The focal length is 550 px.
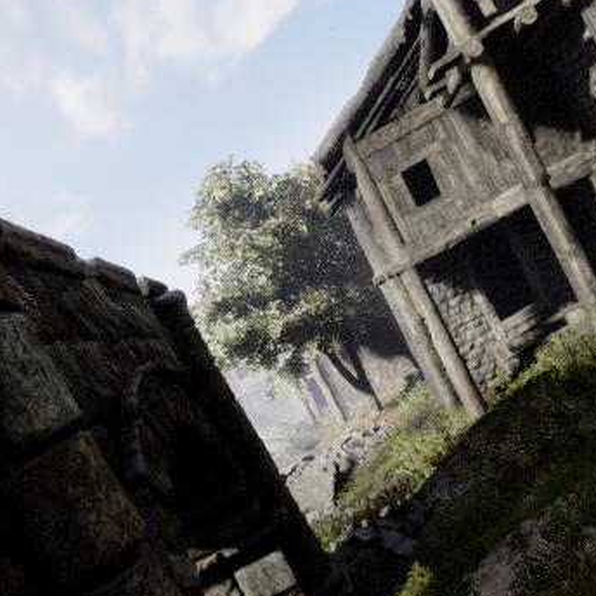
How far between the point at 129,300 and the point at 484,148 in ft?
32.5

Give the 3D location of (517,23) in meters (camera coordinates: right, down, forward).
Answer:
(3.90, -4.87, 10.61)

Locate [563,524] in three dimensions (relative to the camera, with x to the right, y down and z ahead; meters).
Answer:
(3.01, 2.60, 6.26)

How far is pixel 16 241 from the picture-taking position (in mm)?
3854

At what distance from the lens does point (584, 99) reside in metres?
12.2

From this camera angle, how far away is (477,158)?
1331cm

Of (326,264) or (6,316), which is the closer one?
(6,316)

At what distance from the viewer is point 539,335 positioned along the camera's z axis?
1532 cm

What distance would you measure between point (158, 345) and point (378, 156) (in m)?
8.72

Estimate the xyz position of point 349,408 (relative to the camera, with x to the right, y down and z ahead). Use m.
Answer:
(2.85, 6.42, 31.48)

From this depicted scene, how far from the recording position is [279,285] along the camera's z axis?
25.0m

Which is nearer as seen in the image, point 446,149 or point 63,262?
point 63,262

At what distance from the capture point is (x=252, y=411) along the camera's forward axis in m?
62.8

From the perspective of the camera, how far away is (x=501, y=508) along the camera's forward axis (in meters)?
8.51

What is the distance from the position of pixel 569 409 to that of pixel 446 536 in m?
3.18

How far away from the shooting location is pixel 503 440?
10165 mm

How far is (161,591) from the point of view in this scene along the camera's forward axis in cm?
242

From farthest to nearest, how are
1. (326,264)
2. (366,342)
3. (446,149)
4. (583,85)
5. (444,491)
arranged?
(366,342) → (326,264) → (446,149) → (583,85) → (444,491)

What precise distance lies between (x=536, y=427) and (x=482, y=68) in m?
6.69

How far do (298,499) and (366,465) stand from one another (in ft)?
7.97

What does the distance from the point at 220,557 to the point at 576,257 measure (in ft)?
27.1

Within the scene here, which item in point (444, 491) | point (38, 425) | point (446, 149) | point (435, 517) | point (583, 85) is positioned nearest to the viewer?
point (38, 425)

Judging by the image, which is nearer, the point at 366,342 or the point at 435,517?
the point at 435,517
